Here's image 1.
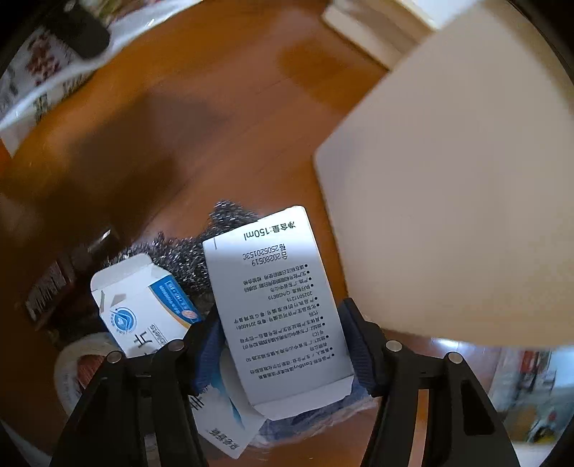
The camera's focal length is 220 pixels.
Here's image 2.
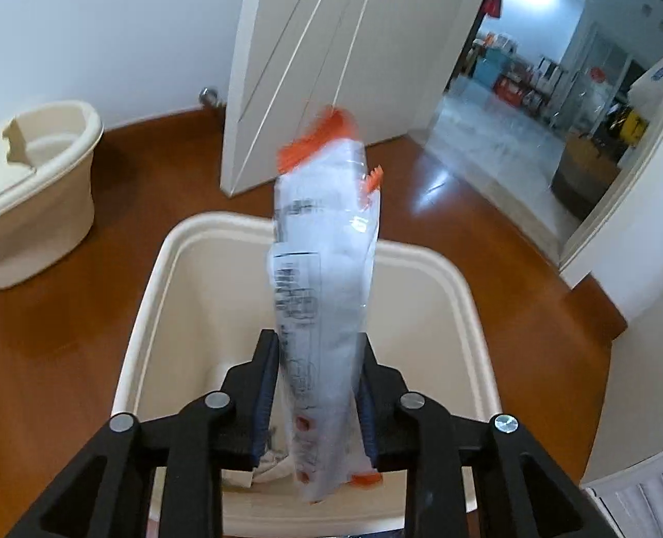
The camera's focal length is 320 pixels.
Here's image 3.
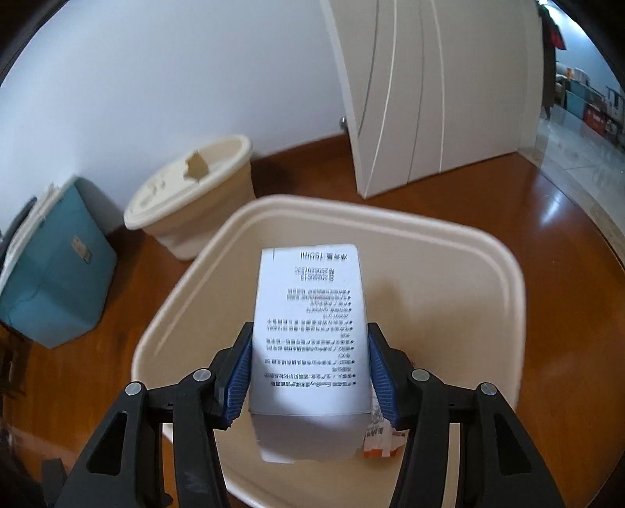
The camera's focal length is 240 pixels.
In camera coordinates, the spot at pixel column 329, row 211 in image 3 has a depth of 18.4 cm.
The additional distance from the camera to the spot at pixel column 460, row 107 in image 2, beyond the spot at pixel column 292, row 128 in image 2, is 121.7 cm.
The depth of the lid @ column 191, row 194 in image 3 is 40.3 cm.
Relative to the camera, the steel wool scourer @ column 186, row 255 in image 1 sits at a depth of 14.0 cm.
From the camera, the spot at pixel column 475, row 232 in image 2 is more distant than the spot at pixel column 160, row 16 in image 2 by 40.3 cm.
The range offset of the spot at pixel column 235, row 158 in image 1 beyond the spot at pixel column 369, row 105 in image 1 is 3.2 cm.
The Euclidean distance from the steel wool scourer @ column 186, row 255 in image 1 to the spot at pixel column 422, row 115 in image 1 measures 17.9 cm.
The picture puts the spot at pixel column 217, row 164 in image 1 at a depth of 16.7 cm.
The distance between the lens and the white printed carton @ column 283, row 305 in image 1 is 9.8 cm.
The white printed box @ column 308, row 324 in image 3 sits 10.3 cm from the camera.
